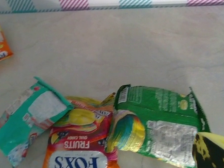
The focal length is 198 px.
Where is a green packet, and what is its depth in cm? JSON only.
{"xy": [161, 124], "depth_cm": 30.7}
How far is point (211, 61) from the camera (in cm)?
39.3
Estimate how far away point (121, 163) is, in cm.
31.8
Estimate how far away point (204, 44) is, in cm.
42.1
